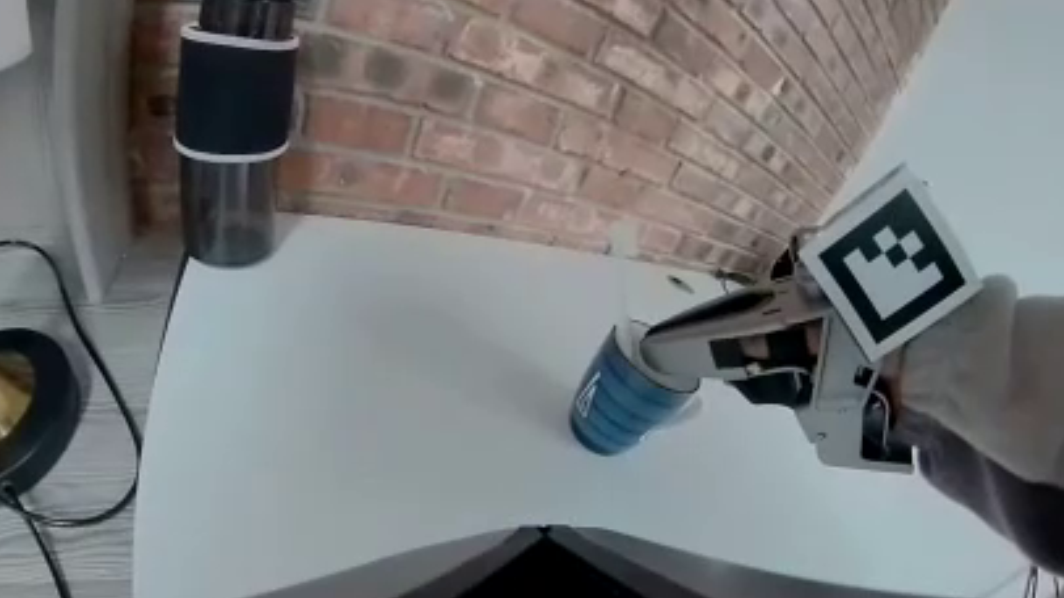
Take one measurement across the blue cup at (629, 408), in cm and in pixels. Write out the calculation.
Physical size: about 6.5 cm
Edge pixels: (582, 376), (656, 427)
Apparent size = sqrt((656 - 582)^2 + (427 - 376)^2) = 90 px
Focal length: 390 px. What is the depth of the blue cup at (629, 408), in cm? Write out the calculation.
Depth = focal length * physical size / apparent size = 390 * 6.5 / 90 = 28.2 cm
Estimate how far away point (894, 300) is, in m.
0.142
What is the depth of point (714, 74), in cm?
50.9
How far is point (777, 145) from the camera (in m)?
0.683
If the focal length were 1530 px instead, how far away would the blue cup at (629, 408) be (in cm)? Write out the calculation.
Depth = focal length * physical size / apparent size = 1530 * 6.5 / 90 = 110.5 cm
